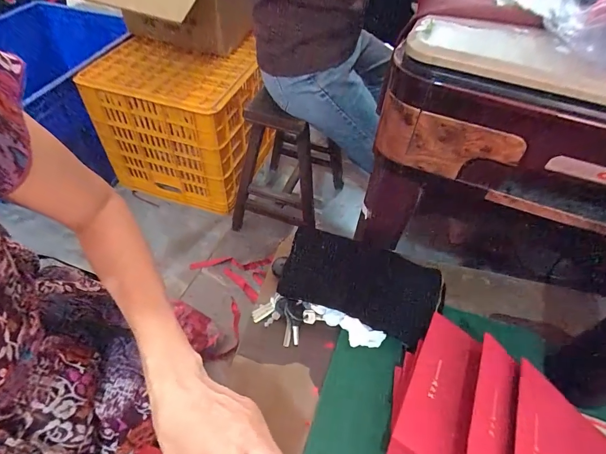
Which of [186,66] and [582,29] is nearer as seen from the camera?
[582,29]

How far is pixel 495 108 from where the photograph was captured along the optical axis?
1.005ft

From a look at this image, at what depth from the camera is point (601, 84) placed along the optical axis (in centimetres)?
29.6

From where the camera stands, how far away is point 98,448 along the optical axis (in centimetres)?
36.4

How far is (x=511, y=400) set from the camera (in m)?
0.293

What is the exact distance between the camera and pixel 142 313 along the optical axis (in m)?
0.318

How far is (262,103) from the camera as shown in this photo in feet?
2.906

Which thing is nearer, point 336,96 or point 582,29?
point 582,29

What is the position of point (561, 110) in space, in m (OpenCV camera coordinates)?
(0.216, -0.098, 0.291)

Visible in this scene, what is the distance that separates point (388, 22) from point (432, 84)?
59.5cm

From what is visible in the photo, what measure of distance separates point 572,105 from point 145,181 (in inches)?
45.84

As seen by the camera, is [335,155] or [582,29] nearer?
[582,29]

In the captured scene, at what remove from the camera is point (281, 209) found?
103.0 cm

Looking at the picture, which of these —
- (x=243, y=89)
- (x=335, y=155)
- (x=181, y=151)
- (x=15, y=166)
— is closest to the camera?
(x=15, y=166)

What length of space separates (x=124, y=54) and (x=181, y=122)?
349 millimetres

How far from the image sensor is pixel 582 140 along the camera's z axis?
0.302 meters

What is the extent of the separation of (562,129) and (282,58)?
2.238 ft

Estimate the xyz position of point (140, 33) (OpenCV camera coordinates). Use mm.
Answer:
(-555, -658, 1170)

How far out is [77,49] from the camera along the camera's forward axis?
132.2 centimetres

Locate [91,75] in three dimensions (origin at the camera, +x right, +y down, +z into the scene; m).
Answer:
(-0.599, -0.426, 0.962)

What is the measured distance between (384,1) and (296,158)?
588 mm

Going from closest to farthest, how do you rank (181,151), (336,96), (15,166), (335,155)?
(15,166) < (336,96) < (181,151) < (335,155)

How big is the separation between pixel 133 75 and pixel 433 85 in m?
0.937
